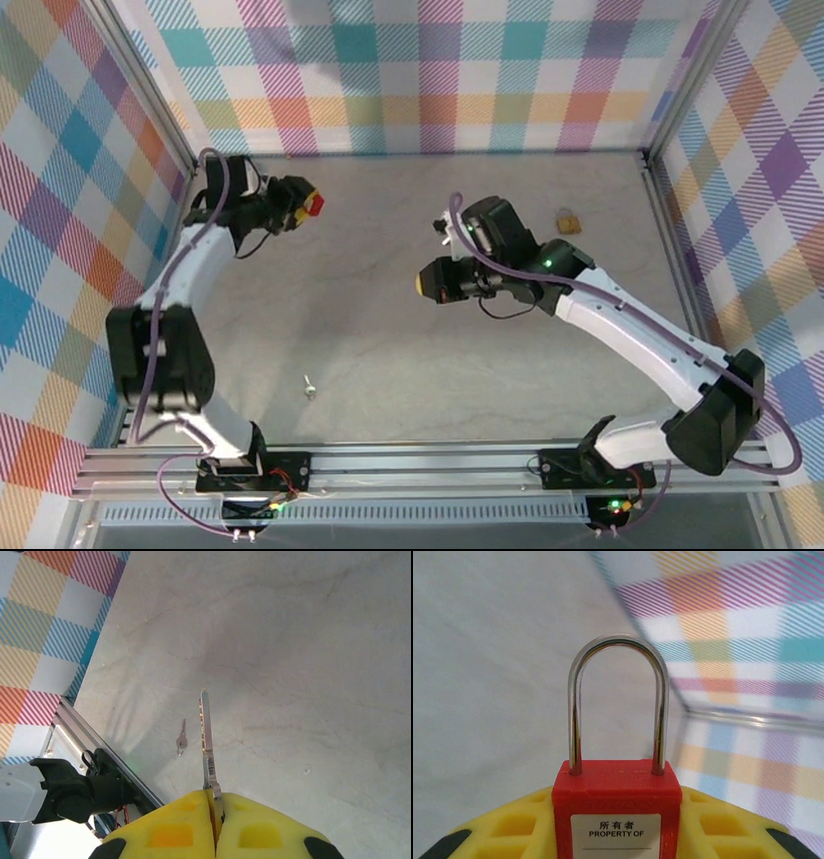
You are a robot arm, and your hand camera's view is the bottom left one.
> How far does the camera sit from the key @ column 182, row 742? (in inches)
16.7
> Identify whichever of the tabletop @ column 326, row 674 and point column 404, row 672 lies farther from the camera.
tabletop @ column 326, row 674
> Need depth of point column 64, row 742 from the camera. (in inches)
25.2
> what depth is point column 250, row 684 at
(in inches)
14.4
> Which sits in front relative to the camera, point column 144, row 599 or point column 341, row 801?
point column 341, row 801
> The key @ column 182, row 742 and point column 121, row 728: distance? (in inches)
6.0
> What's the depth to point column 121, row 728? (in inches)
20.4
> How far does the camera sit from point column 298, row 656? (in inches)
13.0
